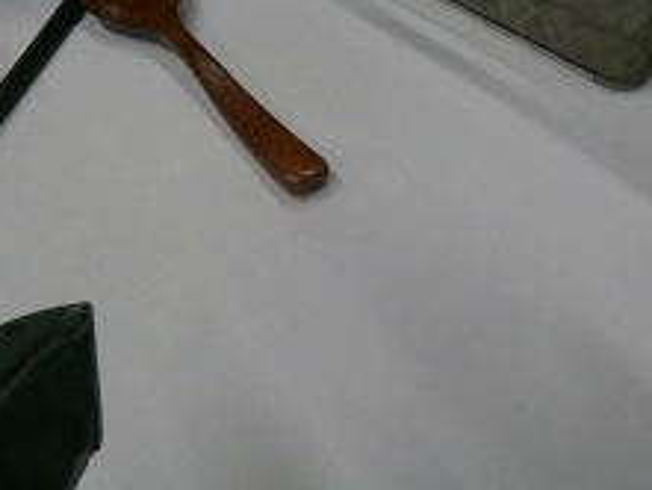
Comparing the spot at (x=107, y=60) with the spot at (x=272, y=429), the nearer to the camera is the spot at (x=272, y=429).
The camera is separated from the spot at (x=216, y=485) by 6 in.
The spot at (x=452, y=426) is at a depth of 6 in.
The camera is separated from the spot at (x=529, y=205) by 8 in.
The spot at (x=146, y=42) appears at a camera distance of 11 in.
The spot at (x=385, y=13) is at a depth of 11 in.
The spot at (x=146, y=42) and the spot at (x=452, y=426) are 8 in apart.
